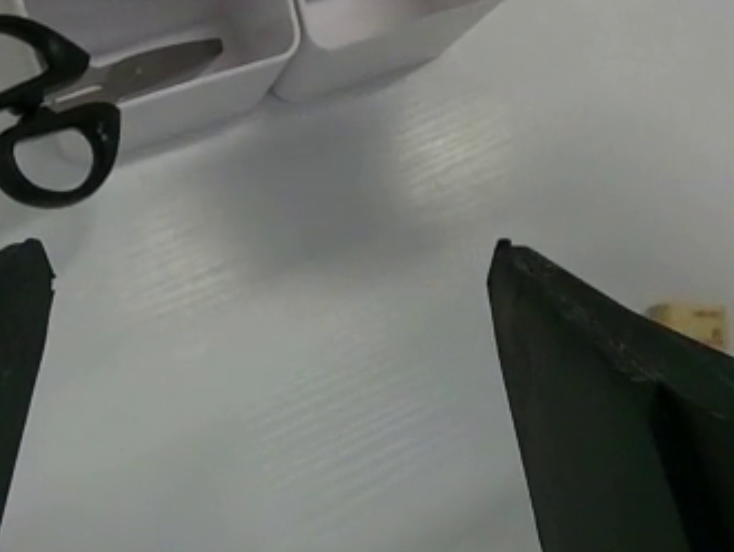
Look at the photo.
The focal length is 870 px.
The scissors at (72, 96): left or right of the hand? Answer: left
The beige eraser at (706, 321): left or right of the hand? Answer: right
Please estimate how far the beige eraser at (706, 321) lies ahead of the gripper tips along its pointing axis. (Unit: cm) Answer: 11.8
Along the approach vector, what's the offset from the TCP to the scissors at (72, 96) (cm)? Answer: 12.7
